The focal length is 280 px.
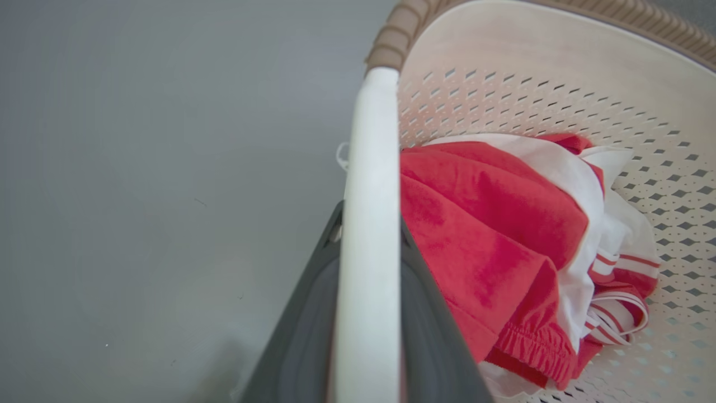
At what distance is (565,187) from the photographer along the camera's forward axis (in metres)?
0.168

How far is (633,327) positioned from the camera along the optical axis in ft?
0.621

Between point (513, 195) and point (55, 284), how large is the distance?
1.227 feet

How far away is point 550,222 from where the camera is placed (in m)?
0.155

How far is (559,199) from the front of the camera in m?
0.158

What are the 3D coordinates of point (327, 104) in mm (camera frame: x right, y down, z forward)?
(-31, -91, 282)

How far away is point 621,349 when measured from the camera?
7.64 inches

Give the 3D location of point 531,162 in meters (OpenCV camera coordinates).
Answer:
(0.120, -0.021, 0.187)

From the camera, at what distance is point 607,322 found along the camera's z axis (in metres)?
0.191

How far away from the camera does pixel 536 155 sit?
19.0 centimetres

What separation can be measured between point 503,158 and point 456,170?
1.65 inches

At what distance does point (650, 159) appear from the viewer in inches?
8.52

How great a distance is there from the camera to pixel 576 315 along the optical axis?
0.587 feet

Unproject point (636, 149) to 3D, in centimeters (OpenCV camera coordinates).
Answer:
(23.2, -3.6, 21.7)
